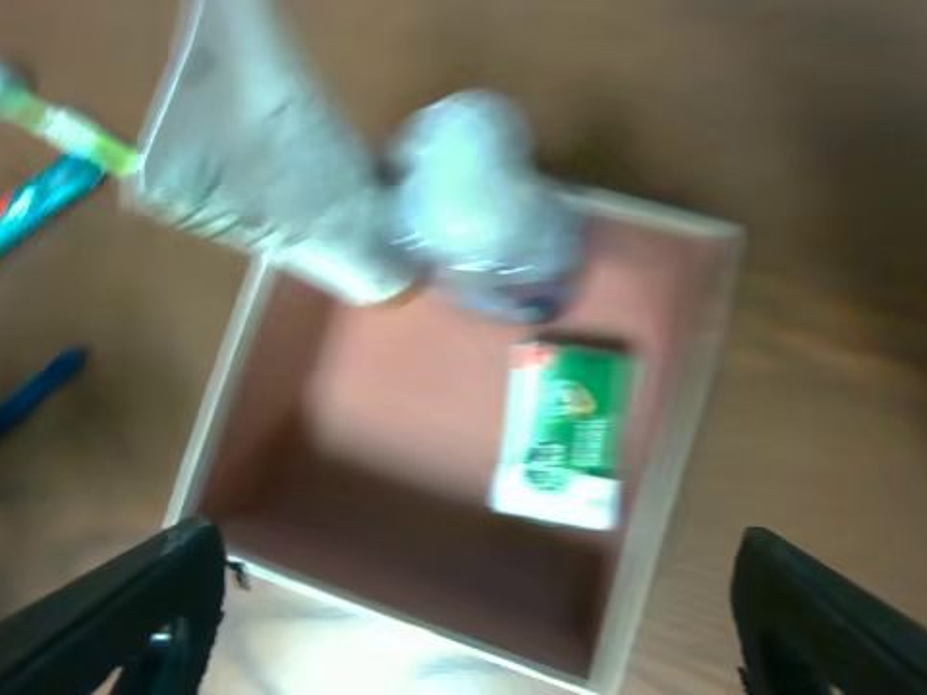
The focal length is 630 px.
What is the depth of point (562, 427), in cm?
31.6
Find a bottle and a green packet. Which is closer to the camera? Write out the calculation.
Bottle: pixel (487, 228), depth ≈ 23.1 cm
Green packet: pixel (557, 475), depth ≈ 31.1 cm
Compare the depths: 23.1 < 31.1
Answer: bottle
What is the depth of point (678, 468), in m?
0.329
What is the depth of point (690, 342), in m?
0.306
